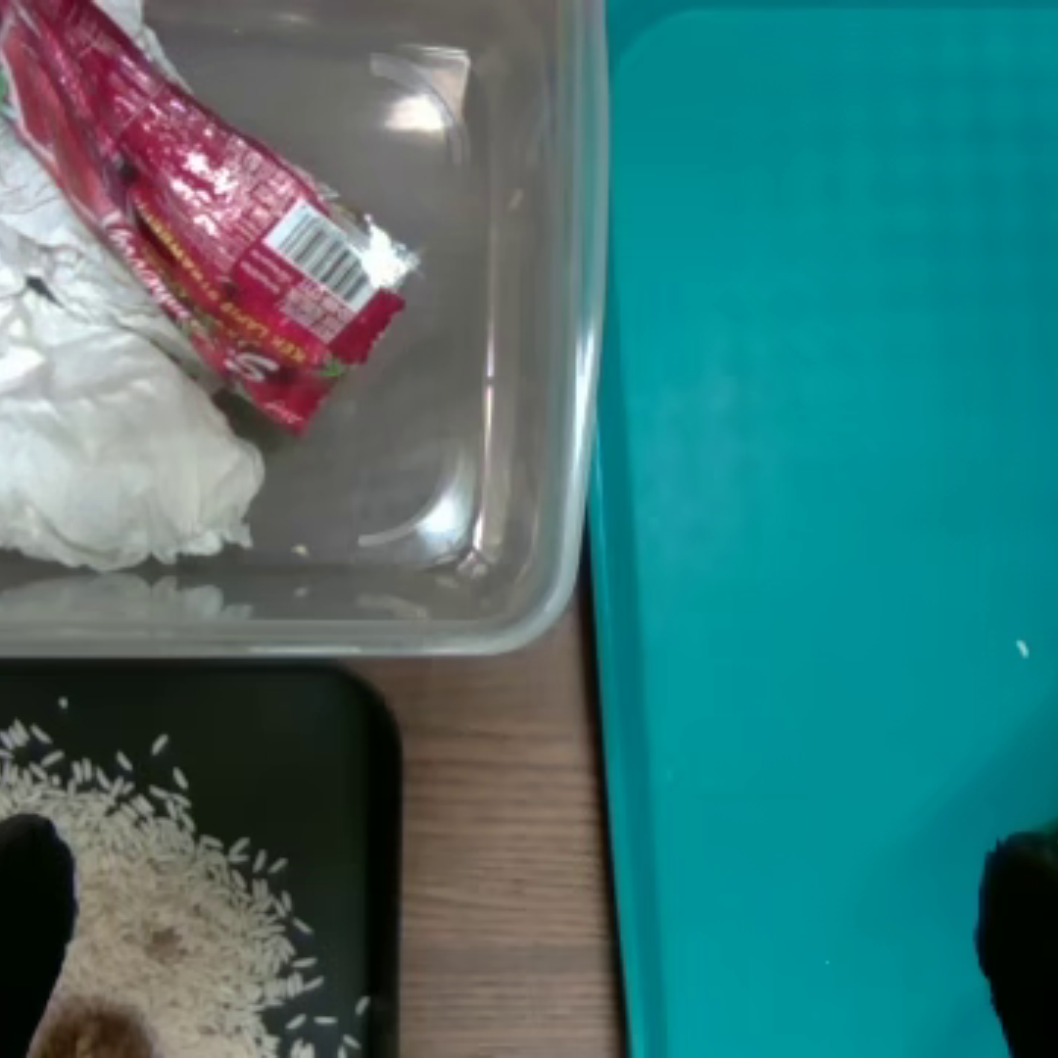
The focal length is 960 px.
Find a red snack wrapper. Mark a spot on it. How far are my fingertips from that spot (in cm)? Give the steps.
Where the fingertips would meet: at (520, 871), depth ≈ 9.5 cm
Red snack wrapper: at (274, 274), depth ≈ 26.2 cm
Ahead = object depth − fingertip depth = 26.2 − 9.5 = 16.7 cm
Right of the fingertips ≈ -6.9 cm
Down from the fingertips ≈ -10.5 cm
Distance = √(ahead² + right² + down²) = √(16.7² + (-6.9)² + (-10.5)²) = 20.9 cm
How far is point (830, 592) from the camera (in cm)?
31.3
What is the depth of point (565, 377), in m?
0.202
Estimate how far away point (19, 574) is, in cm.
27.2
